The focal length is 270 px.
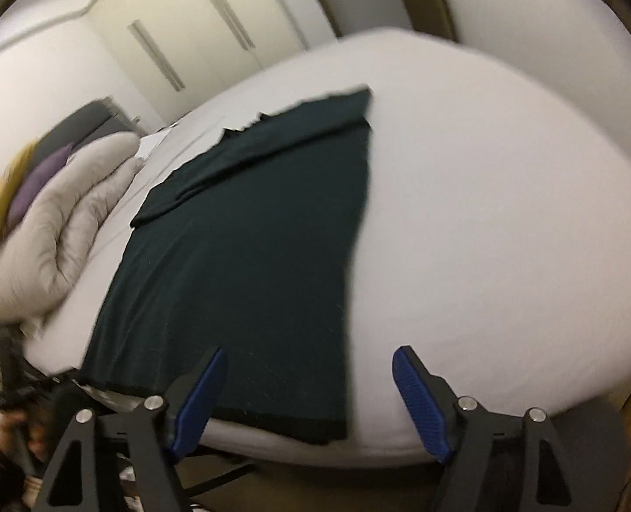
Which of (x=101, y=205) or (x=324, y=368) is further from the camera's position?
(x=101, y=205)

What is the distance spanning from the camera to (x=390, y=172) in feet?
0.81

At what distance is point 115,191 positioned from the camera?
2.675 feet

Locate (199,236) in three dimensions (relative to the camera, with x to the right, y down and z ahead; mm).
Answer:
(-141, -26, 307)

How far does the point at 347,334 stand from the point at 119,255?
0.51 metres

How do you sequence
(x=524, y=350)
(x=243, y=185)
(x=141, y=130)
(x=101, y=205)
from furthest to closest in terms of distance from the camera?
(x=141, y=130)
(x=101, y=205)
(x=243, y=185)
(x=524, y=350)

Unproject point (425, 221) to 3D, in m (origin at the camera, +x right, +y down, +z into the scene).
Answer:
(0.086, -0.028, 0.196)

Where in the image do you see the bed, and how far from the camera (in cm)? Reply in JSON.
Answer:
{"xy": [505, 237], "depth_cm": 15.7}

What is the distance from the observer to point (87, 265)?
1.883ft

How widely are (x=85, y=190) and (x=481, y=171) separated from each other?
1111 millimetres

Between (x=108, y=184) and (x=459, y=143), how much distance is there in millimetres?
1116

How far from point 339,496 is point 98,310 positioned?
26.41 inches

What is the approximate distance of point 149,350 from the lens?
0.733 feet

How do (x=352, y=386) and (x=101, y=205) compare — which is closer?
(x=352, y=386)

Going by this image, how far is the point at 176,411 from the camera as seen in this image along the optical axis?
0.06m

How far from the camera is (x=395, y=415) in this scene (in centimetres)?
12.8

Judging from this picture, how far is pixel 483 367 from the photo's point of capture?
0.394ft

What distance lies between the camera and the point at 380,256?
0.19 m

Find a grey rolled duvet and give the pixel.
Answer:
(67, 237)
